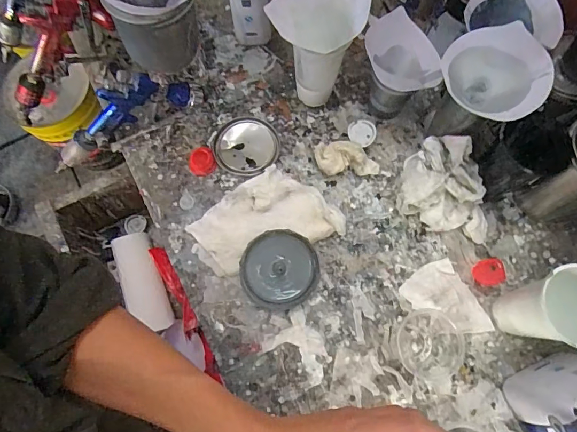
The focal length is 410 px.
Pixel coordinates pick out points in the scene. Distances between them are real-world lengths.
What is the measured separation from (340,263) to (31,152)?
1450 millimetres

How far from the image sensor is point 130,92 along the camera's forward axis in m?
0.57

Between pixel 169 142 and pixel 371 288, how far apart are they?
0.38m

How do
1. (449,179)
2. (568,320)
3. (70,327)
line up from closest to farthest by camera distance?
(70,327) → (568,320) → (449,179)

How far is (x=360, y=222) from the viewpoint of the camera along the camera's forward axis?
1.958 feet

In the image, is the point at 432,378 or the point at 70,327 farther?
the point at 432,378

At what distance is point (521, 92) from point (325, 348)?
0.40 meters

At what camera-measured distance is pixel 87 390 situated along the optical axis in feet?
1.06

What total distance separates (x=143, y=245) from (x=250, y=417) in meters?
0.55

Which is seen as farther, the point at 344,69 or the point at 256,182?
the point at 344,69

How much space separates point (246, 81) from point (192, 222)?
251mm

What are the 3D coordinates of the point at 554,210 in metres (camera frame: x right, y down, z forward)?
(0.361, -0.007, 0.558)

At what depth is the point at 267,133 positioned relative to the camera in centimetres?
62.2

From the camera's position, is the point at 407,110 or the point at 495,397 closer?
the point at 495,397

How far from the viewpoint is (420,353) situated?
0.54 m

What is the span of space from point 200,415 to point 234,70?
540 mm

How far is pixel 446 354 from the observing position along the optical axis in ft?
1.77

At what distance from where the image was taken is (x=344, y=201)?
1.987 ft

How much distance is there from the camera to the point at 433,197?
564 mm

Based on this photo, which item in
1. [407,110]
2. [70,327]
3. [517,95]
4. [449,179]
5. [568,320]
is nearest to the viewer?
[70,327]

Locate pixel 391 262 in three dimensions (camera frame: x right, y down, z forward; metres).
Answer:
(0.144, 0.065, 0.576)

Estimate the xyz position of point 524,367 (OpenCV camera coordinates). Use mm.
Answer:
(309, 199, 538)

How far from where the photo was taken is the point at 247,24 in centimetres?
65.3
